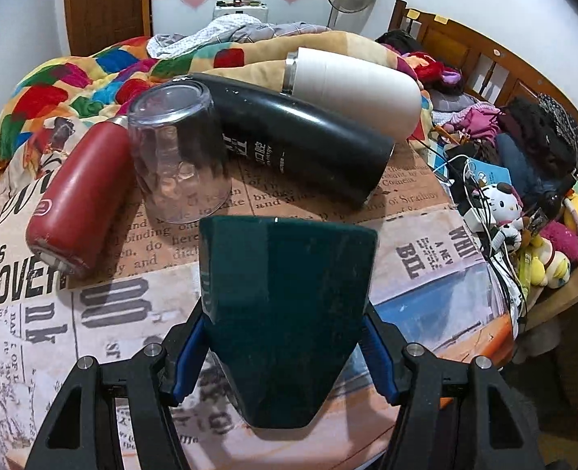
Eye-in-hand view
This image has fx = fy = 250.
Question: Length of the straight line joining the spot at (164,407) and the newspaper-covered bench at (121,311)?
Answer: Approx. 106 mm.

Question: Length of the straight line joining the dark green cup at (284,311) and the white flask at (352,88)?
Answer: Approx. 200 mm.

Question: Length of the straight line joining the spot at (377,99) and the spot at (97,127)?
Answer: Approx. 237 mm.

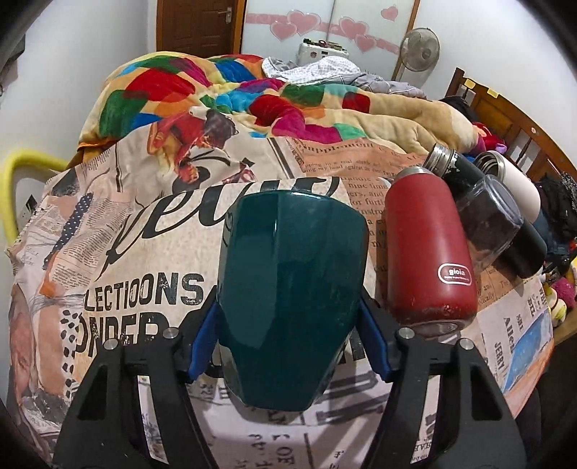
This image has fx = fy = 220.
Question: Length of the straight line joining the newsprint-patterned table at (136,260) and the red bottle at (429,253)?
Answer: Approx. 197 mm.

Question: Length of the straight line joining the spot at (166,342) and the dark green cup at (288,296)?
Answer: Approx. 51 mm.

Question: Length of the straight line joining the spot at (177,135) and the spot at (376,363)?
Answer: Approx. 364 mm.

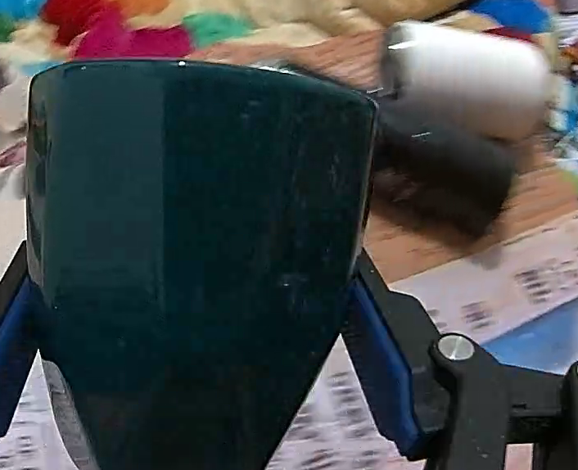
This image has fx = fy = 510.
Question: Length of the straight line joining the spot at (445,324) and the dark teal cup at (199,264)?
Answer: Approx. 268 mm.

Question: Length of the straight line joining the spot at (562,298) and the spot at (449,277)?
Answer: Approx. 97 mm.

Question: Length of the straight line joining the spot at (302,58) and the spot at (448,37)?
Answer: Approx. 262 mm.

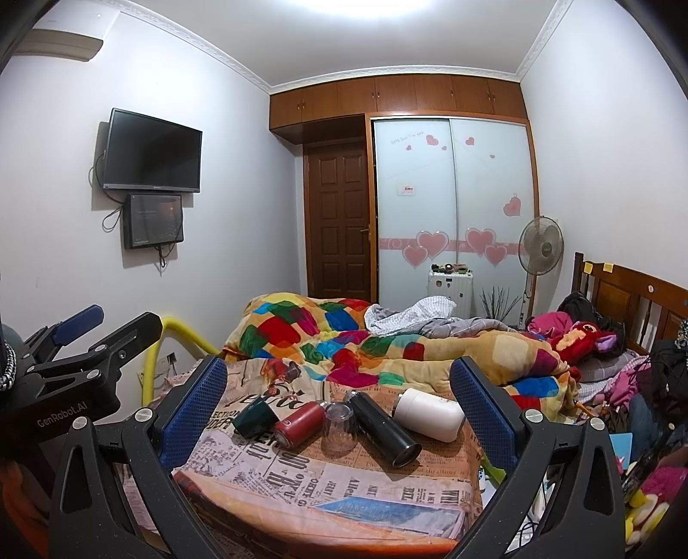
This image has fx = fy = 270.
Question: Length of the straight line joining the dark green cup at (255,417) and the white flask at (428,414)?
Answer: Approx. 338 mm.

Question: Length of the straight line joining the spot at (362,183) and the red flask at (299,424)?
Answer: Approx. 2759 mm.

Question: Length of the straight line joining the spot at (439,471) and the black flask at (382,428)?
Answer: Approx. 137 mm.

